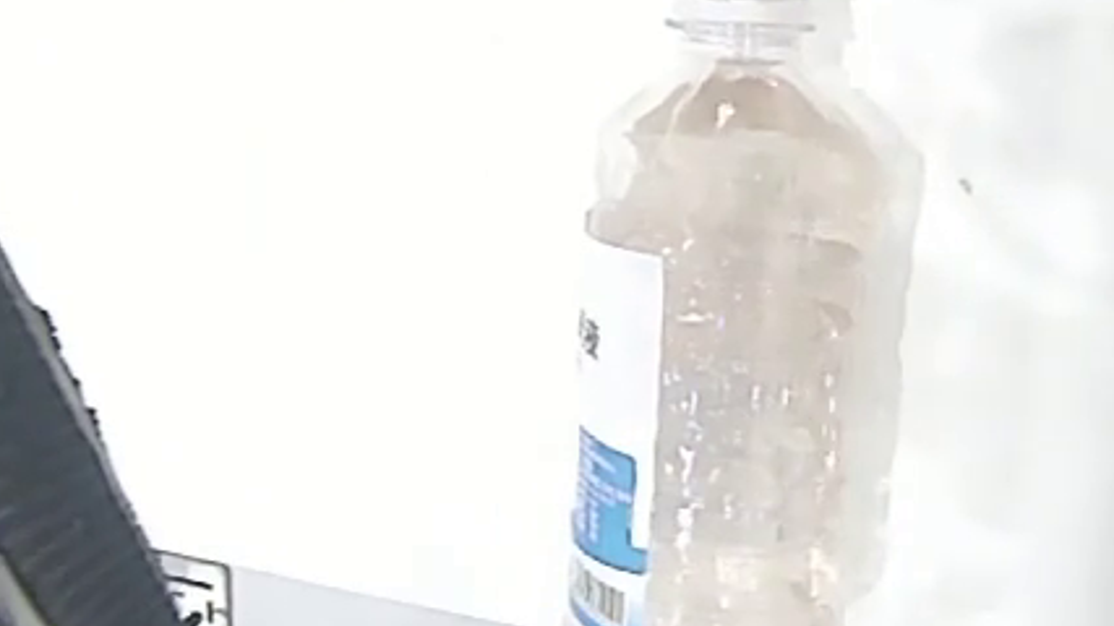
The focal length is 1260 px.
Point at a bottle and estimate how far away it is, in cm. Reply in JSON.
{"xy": [744, 191], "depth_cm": 22.8}
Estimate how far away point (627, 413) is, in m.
0.236
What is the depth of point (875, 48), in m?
0.289
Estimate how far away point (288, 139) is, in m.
0.326
